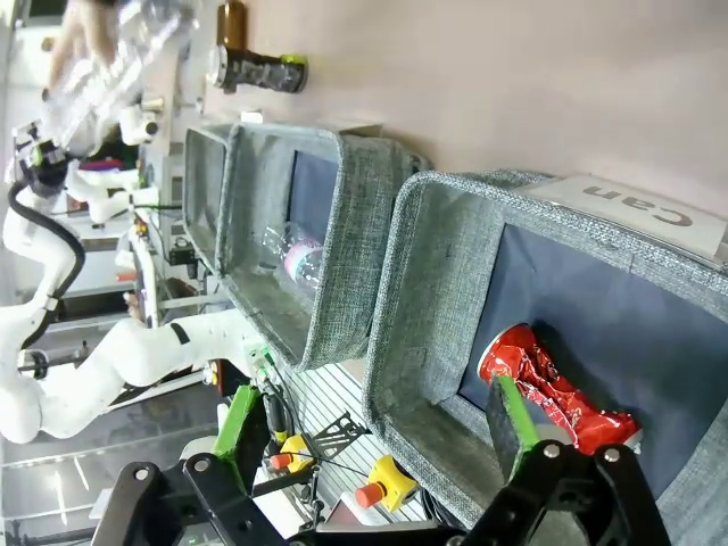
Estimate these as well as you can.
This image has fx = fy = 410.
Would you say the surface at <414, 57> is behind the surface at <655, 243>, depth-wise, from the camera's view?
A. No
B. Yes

B

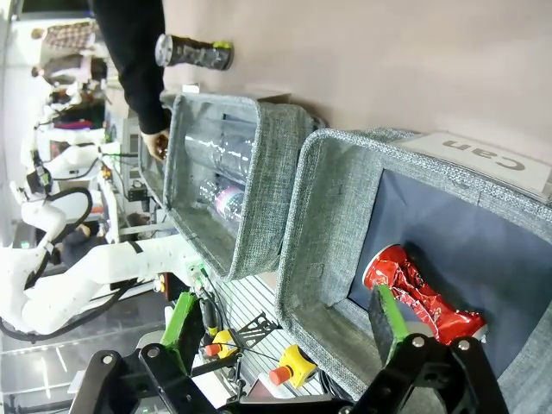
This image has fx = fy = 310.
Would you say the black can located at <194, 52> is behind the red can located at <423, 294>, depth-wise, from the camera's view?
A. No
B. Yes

B

